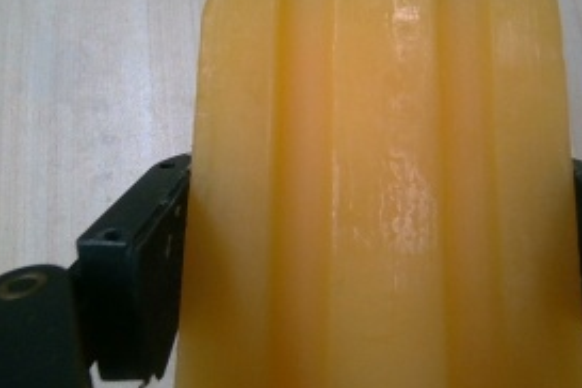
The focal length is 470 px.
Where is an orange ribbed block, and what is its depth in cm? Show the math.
Position in the image: (382, 261)
Endpoints: (192, 181), (570, 181)
Size in pixels = 570 - 192 = 378 px
Actual size: about 6.5 cm
Distance from the camera = focal length * actual size / size in pixels = 470 * 6.5 / 378 = 8.1 cm
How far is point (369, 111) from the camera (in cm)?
7.9
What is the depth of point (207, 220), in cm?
7.8
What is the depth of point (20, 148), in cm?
17.7
